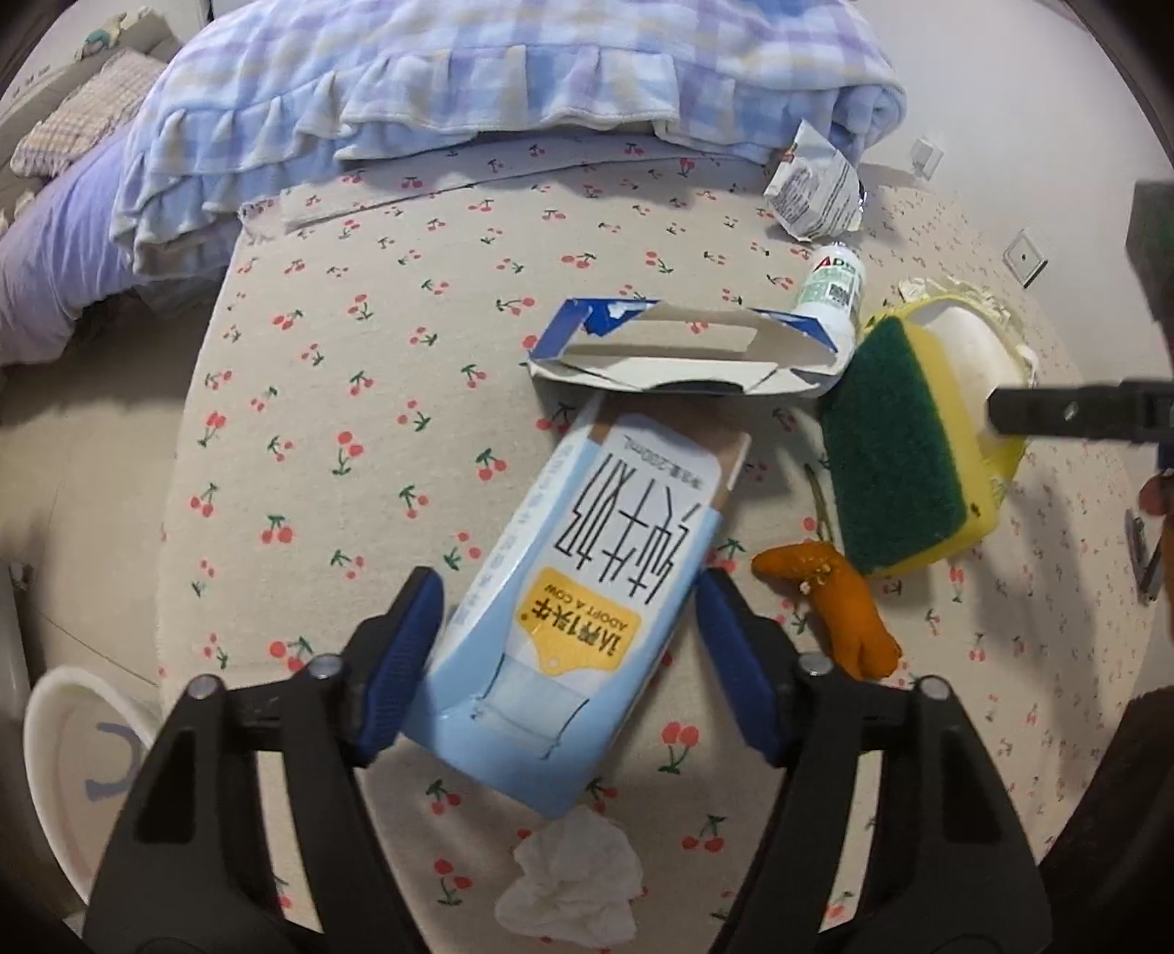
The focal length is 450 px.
Let's figure out how wide the milk carton is. Measure in centimetres. Return JSON.
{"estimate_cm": 5.0}

How far from the camera would you say the folded blue checked blanket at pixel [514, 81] is? Measure in centimetres. Return JSON.
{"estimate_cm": 19.5}

Estimate the distance between the camera and the cherry-print bed sheet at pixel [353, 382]. Measure in centimetres. Return JSON.
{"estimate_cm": 17.1}

